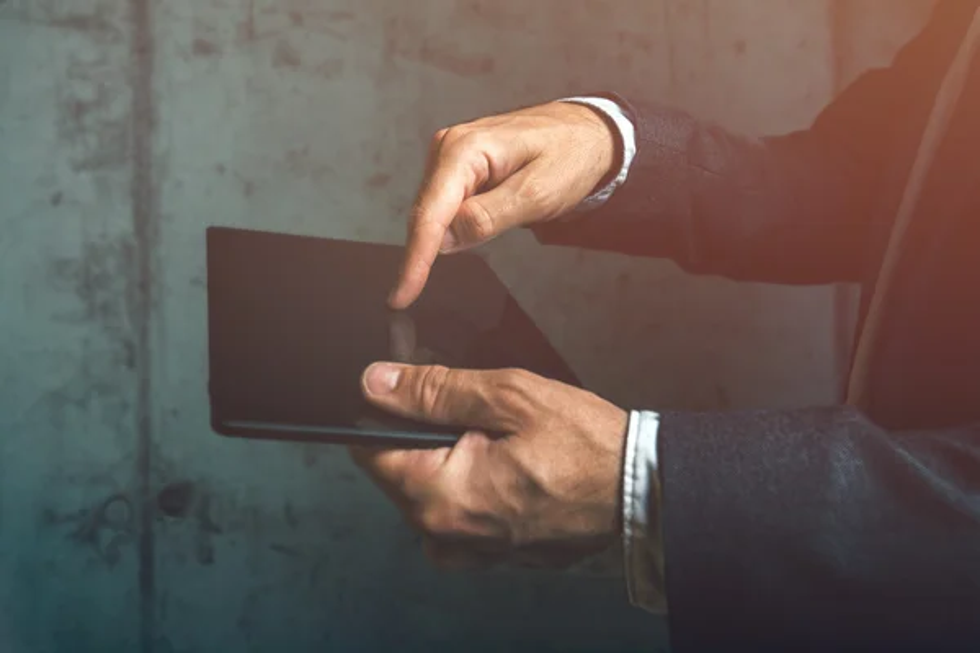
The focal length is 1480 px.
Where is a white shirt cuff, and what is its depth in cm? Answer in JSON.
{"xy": [642, 515], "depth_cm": 68.4}
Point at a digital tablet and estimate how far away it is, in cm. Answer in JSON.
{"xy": [347, 328], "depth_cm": 77.8}
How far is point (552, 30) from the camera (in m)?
1.130
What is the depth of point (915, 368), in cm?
82.1
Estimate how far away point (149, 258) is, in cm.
106.1
